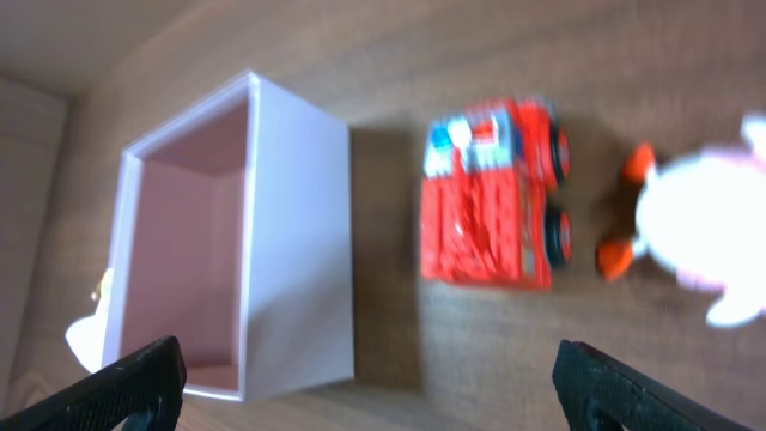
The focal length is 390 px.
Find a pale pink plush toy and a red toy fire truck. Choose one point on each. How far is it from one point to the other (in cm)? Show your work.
Pale pink plush toy: at (700, 208), depth ≈ 14.1 cm
Red toy fire truck: at (496, 234), depth ≈ 15.8 cm
Offset across the image ≈ 7.2 cm
Depth offset = 15.8 − 14.1 = 1.7 cm
Total distance = √(offset across the image² + depth offset²) = √(7.2² + 1.7²) = 7.4 cm
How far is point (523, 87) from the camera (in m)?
0.235
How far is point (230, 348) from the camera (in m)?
0.354
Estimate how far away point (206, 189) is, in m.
0.396
